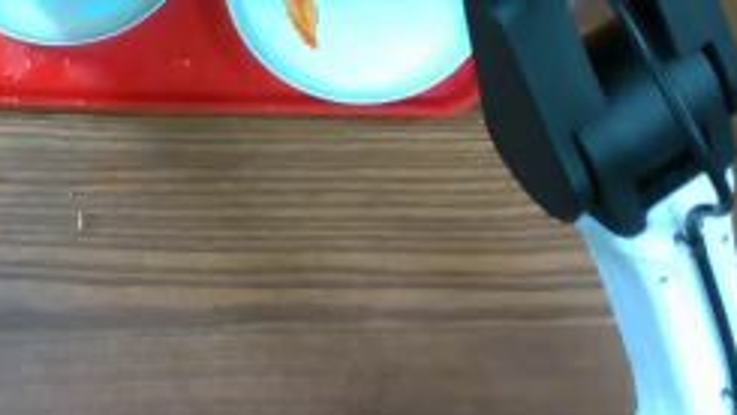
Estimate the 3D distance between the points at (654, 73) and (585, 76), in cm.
3.8
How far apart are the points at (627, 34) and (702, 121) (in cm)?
4.6
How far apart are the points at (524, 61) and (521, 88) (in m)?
0.018
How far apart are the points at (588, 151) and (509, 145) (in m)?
0.049
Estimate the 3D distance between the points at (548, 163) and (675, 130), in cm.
5.3
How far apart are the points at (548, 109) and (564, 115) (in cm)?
0.8
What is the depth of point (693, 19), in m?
0.549
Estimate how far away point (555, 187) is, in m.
0.570
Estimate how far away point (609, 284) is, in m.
0.639
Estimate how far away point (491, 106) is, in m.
0.587
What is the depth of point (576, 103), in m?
0.540
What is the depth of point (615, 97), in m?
0.554
